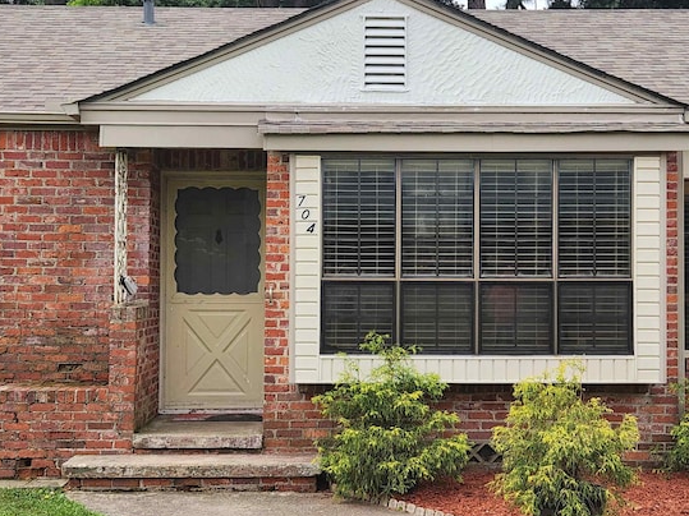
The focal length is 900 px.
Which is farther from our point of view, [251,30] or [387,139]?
[251,30]

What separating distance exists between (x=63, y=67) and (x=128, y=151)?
221cm

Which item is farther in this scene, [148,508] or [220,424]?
[220,424]

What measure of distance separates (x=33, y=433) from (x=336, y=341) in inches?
106

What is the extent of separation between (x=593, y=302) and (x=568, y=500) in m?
2.24

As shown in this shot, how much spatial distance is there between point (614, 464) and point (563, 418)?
1.41 ft

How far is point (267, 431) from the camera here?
304 inches

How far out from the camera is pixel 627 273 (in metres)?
7.59

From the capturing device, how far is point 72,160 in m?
8.45

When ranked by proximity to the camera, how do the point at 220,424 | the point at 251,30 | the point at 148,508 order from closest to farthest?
1. the point at 148,508
2. the point at 220,424
3. the point at 251,30

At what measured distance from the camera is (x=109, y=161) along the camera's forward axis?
8.48 m

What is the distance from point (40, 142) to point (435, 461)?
466 cm

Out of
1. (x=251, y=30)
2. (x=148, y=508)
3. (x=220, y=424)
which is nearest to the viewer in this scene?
(x=148, y=508)

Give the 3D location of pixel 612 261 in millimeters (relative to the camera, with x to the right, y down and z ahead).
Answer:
(2276, 27, 7600)

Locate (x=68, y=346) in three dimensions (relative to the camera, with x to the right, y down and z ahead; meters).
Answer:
(-2.58, 0.83, 8.48)

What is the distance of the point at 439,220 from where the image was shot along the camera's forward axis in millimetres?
7623

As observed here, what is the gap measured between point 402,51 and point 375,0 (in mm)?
526

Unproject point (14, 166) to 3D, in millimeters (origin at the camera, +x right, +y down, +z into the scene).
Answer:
(-3055, -847, 8400)

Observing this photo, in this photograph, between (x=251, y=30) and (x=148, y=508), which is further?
(x=251, y=30)

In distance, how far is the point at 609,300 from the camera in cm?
759

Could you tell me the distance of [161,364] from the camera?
884 cm

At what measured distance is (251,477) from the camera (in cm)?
733

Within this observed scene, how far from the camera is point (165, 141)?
7.81 m
